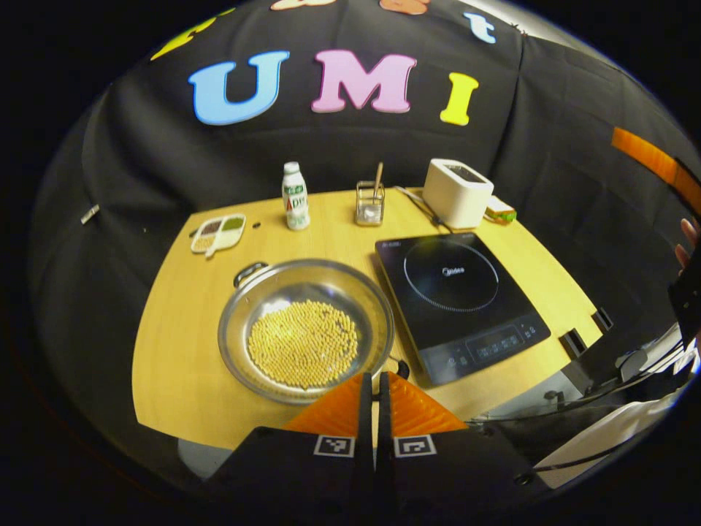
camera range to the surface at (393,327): 12.3 inches
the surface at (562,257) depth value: 32.1 inches
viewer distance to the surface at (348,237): 23.6 inches
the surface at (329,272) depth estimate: 15.9 inches
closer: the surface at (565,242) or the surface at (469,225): The surface at (469,225)
